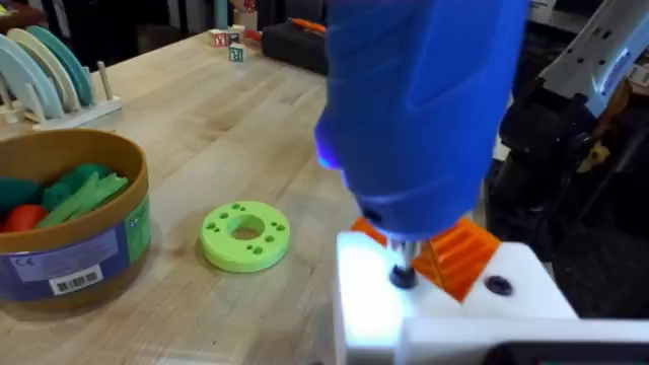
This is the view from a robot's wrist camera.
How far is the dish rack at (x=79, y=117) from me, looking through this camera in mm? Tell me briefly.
The depth is 523 mm.
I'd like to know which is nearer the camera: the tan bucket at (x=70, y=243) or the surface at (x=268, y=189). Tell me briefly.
Looks like the tan bucket at (x=70, y=243).
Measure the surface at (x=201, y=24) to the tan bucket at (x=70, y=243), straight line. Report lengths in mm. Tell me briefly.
About 2920 mm apart.
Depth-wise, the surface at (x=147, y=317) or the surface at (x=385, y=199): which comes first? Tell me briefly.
It looks like the surface at (x=385, y=199) is nearer.
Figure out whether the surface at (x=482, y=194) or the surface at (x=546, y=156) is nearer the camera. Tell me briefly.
Should be the surface at (x=546, y=156).
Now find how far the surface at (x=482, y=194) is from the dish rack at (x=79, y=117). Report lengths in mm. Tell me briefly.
Roughly 575 mm.
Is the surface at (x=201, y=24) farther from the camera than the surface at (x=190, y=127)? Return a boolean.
True
